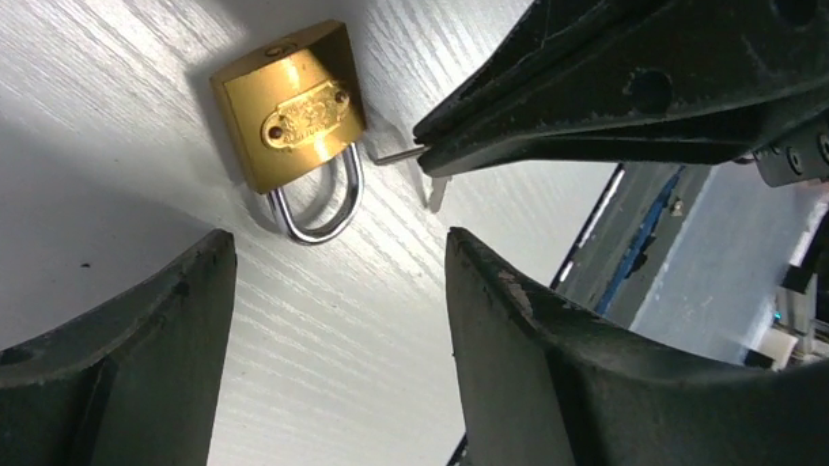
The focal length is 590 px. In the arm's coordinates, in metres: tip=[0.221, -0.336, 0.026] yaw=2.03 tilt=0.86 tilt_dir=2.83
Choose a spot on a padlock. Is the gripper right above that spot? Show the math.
Padlock: at (286, 90)
Going straight down, the gripper lands at: (297, 215)
Offset right in the image ≈ -0.010 m
Offset up in the image ≈ 0.037 m
Image right, in the arm's axes = (cos(yaw), sin(yaw)) = (cos(2.03), sin(2.03)) = (-0.443, 0.896)
Image up, in the arm's axes = (-sin(yaw), cos(yaw)) = (-0.896, -0.443)
Move = offset right · image right + offset up · image up = -0.010 · (-0.443, 0.896) + 0.037 · (-0.896, -0.443) = (-0.029, -0.025) m
Goal = tip + move = (0.221, -0.336) + (-0.029, -0.025) = (0.192, -0.361) m
Distance to move = √((-0.029)² + (-0.025)²) = 0.038 m
Lined up (within 0.02 m)? 0.038 ≥ 0.02, so no
